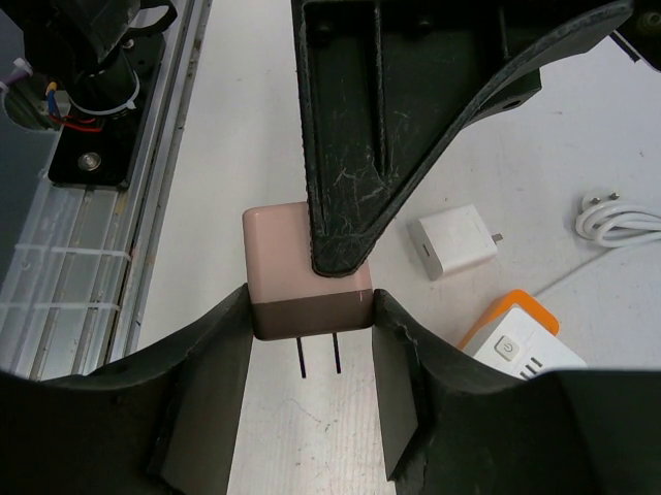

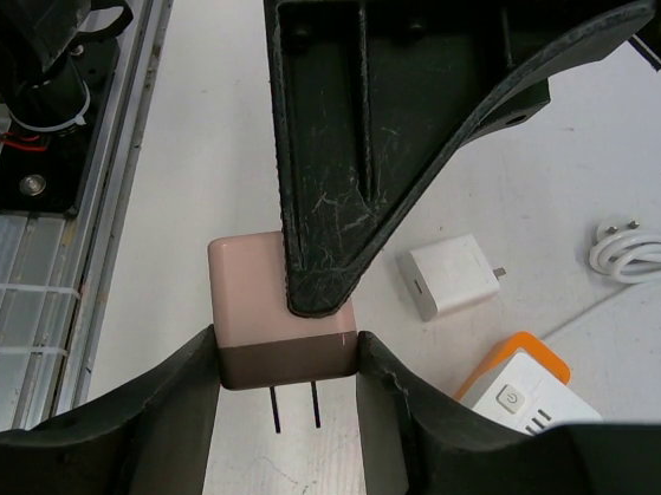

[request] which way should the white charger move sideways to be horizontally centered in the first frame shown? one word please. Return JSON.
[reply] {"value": "left"}
